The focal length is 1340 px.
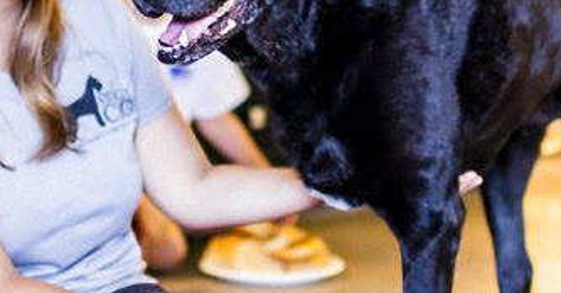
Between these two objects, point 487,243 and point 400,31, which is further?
point 487,243

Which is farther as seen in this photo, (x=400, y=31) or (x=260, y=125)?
(x=260, y=125)

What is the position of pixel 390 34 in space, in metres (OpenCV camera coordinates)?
(0.13, -0.13, 1.62)

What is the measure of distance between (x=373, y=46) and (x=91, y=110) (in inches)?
18.1

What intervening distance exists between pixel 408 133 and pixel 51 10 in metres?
0.55

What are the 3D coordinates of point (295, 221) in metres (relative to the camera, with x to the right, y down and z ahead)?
(0.04, 0.20, 3.61)

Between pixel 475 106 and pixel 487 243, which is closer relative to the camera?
pixel 475 106

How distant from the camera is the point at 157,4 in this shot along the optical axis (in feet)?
4.77

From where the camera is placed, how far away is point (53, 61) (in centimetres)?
184

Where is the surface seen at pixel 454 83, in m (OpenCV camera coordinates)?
(0.21, -0.08, 1.67)

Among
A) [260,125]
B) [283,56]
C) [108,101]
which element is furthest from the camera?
[260,125]

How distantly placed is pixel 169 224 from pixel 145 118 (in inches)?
43.6

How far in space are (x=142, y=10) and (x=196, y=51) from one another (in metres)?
0.08

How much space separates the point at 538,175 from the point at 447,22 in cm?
302

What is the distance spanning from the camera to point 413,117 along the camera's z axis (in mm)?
1631

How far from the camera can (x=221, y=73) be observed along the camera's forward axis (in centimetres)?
325

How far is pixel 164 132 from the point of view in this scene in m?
1.96

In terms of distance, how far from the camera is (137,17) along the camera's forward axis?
3370mm

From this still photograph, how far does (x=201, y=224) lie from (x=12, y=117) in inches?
13.6

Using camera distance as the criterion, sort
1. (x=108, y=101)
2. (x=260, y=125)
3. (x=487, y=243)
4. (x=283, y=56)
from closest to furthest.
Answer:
(x=283, y=56) < (x=108, y=101) < (x=487, y=243) < (x=260, y=125)

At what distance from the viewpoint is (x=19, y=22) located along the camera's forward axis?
5.99 feet

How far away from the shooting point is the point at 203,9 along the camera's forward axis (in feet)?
4.81

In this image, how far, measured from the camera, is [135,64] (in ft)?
6.41
